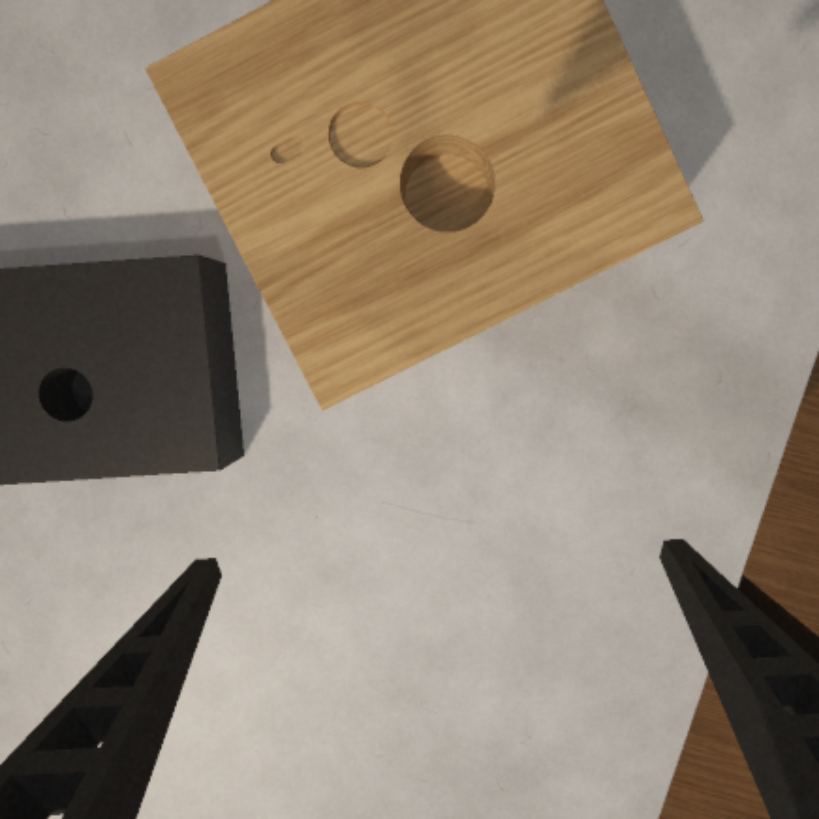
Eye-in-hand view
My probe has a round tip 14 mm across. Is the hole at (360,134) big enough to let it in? Yes.
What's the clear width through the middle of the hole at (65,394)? Roughly 30 mm.
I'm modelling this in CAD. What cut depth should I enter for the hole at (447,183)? Roughly 27 mm.
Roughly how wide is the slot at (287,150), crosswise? Roughly 9 mm.
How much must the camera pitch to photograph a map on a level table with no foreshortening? Roughly 10°.
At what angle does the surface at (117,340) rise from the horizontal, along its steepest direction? Roughly 0°.
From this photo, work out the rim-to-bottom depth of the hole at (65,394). Roughly 25 mm.
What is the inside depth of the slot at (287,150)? Roughly 3 mm.
